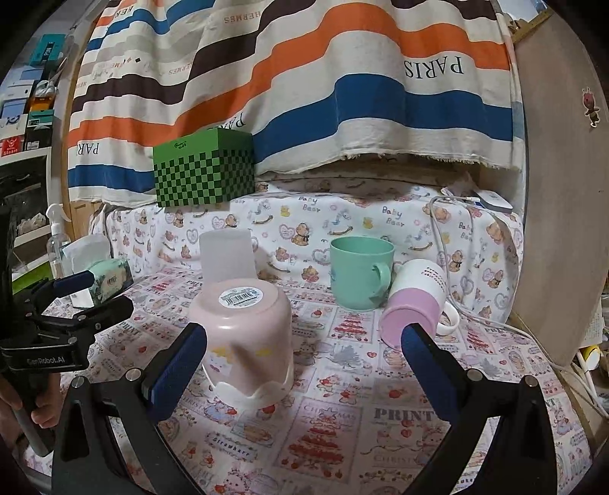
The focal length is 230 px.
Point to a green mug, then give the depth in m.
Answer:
[360, 272], 0.285 m

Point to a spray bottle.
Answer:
[57, 244]

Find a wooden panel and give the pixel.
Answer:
[563, 190]

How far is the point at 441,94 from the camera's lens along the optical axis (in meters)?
0.259

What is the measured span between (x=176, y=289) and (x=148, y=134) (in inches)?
15.48

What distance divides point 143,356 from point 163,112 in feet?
1.809

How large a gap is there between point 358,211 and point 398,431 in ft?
0.961

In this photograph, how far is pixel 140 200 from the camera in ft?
1.519

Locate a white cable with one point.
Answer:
(445, 254)

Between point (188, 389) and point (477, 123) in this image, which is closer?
point (188, 389)

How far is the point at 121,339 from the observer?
22.5 centimetres

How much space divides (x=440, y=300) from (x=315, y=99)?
337mm

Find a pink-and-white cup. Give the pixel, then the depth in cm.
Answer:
(413, 305), 20.9 cm

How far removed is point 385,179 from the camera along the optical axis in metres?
0.423

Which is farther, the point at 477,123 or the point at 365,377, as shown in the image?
the point at 477,123

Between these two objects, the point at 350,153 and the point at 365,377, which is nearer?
the point at 365,377

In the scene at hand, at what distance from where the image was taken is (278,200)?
37.0 centimetres

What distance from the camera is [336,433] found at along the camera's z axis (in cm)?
14.2

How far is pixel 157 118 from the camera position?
1.378ft

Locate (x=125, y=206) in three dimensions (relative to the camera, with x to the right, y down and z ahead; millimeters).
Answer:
(-456, -130, 455)

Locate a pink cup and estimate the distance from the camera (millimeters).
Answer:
(244, 335), 142 millimeters

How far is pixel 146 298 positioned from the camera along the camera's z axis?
1.101 ft

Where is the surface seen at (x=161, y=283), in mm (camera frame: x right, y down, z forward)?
(-281, 52, 396)
